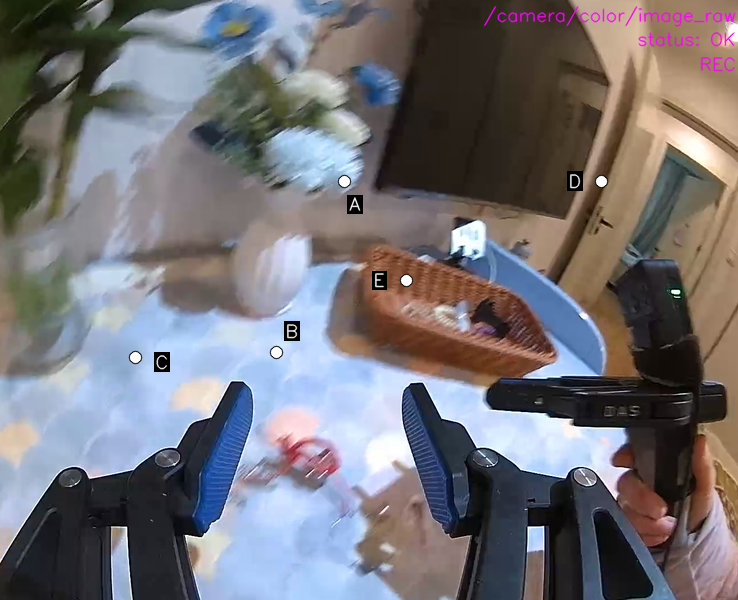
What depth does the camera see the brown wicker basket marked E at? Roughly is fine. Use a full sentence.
From where the picture was taken, the brown wicker basket marked E is about 55 centimetres away.
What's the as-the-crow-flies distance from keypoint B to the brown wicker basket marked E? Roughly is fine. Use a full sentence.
The vector from keypoint B to the brown wicker basket marked E has a length of 26 centimetres.
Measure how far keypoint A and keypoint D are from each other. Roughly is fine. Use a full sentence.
The direct distance between keypoint A and keypoint D works out to 173 centimetres.
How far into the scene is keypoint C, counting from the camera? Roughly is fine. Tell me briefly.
Keypoint C is at a depth of 30 centimetres.
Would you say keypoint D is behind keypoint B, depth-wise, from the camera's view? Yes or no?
Yes.
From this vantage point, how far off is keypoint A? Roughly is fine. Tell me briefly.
From the lens, keypoint A is about 34 centimetres away.
